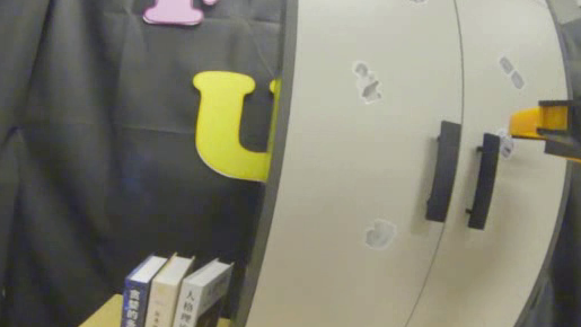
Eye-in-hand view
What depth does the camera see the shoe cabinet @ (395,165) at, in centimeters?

50.9 centimeters

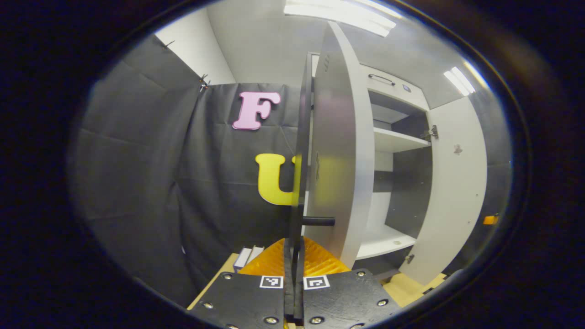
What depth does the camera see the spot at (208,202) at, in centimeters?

72.5 centimeters

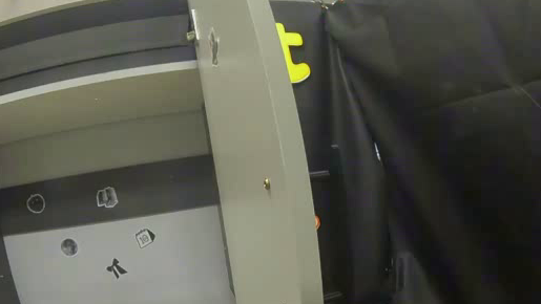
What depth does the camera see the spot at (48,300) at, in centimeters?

57.1 centimeters

